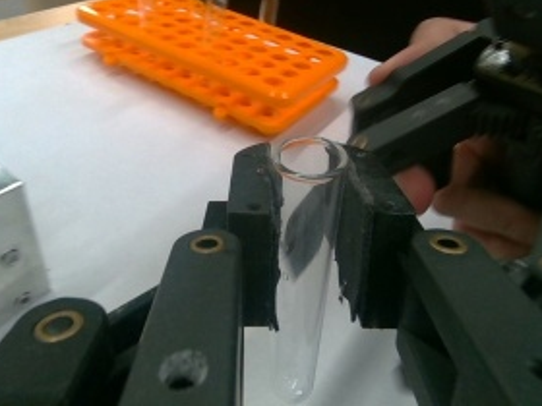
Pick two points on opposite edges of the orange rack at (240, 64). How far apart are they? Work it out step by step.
Physical size: about 24.4 cm
Edge pixels: (78, 12), (321, 99)
Size in the image = sqrt((321 - 78)^2 + (99 - 12)^2) = 258 px
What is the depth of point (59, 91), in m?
0.371
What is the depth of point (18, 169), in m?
0.285
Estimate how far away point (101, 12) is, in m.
0.407
